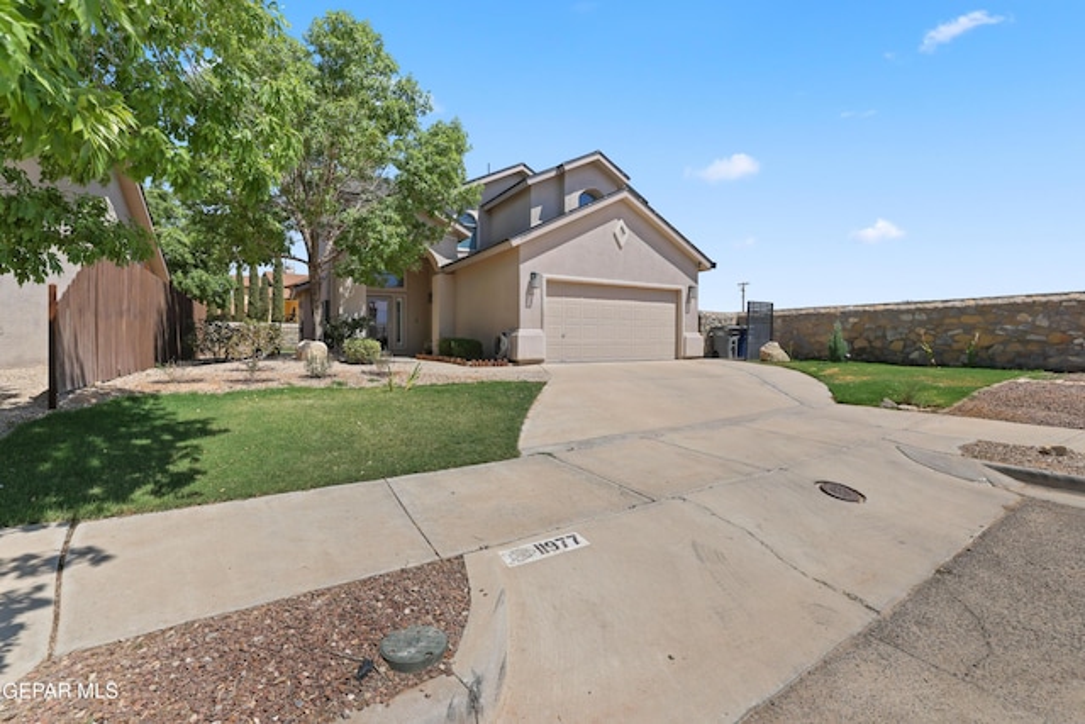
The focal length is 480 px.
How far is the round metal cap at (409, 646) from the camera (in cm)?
249.8
